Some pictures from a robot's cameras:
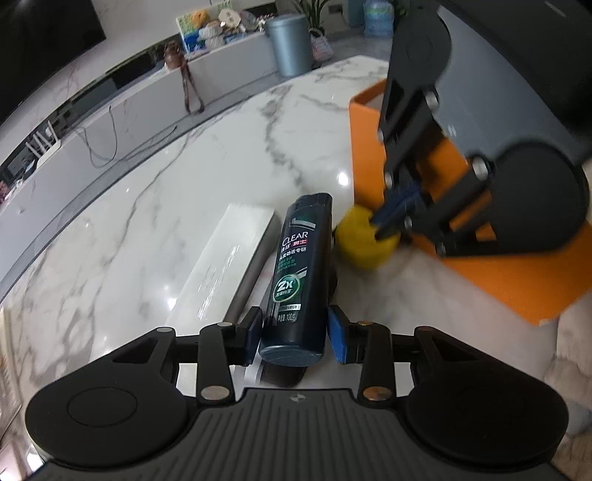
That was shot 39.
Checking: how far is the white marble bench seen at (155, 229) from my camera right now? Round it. Approx. 30 cm
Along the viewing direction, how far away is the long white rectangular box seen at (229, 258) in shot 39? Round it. Approx. 22 cm
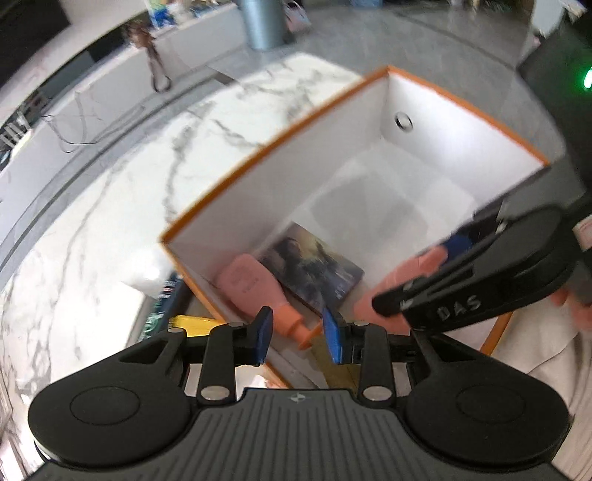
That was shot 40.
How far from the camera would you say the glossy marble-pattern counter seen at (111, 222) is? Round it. Approx. 35 cm
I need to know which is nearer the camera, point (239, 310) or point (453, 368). Point (453, 368)
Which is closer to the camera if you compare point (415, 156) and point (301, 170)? Point (301, 170)
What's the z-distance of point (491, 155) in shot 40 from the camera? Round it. Approx. 23 cm
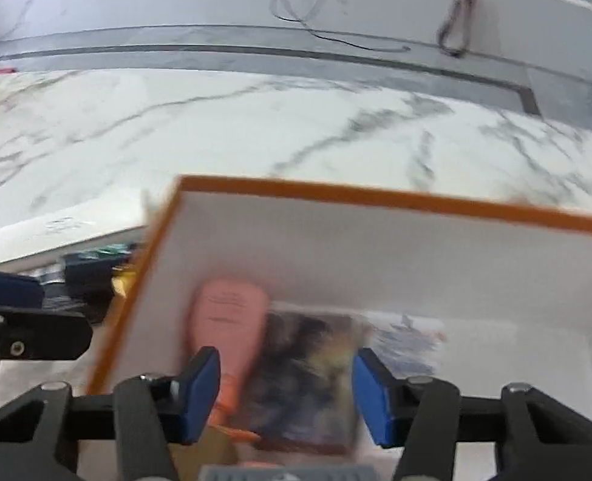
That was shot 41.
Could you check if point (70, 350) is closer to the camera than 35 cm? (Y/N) Y
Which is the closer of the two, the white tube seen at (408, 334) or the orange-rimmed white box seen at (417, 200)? The orange-rimmed white box
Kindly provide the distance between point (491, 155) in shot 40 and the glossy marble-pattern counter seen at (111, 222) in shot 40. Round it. Approx. 50 cm
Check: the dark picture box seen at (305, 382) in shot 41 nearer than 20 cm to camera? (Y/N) N
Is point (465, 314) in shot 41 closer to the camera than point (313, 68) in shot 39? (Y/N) Y
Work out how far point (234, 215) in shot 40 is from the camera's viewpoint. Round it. Approx. 23 cm
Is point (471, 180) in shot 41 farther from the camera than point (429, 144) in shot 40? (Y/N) Y
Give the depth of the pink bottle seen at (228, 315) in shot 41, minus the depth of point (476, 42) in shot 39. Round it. 20 cm
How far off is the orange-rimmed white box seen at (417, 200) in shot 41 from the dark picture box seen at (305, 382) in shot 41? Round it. Approx. 12 cm
